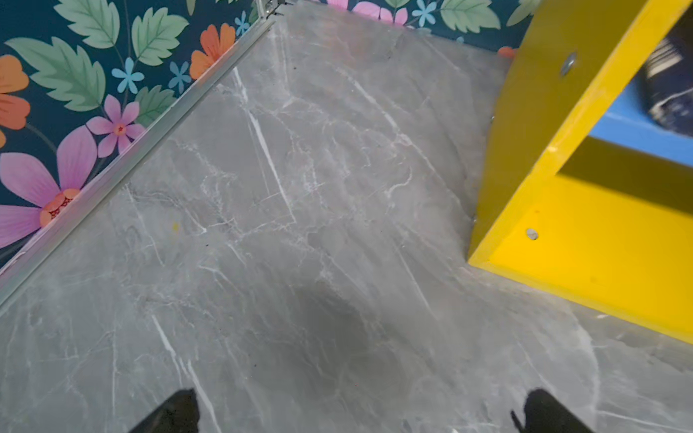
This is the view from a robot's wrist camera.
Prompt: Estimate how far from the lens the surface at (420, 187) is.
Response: It's 29.6 centimeters away.

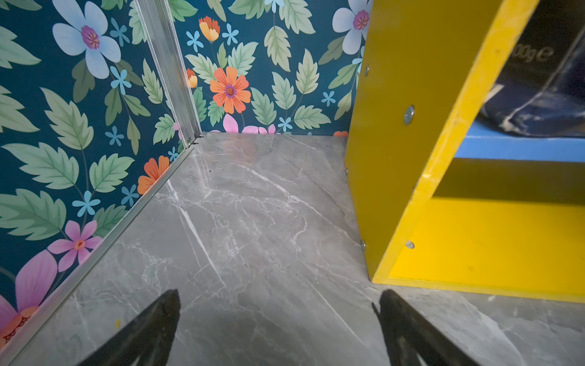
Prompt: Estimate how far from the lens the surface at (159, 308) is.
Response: It's 7.8 centimeters away.

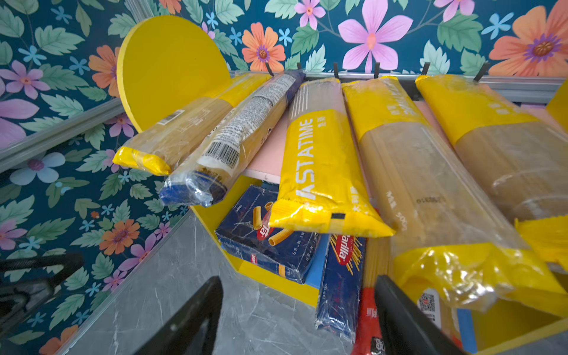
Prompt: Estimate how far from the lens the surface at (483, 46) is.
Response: It's 32.7 centimeters away.

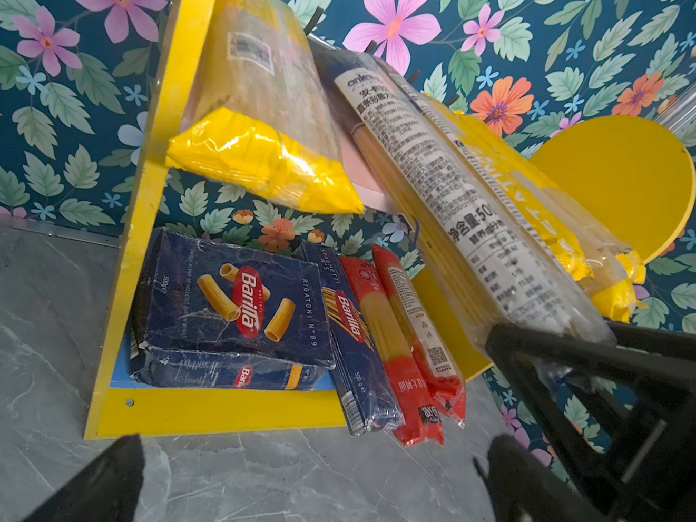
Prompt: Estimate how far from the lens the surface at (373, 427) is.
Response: It's 42.5 centimeters away.

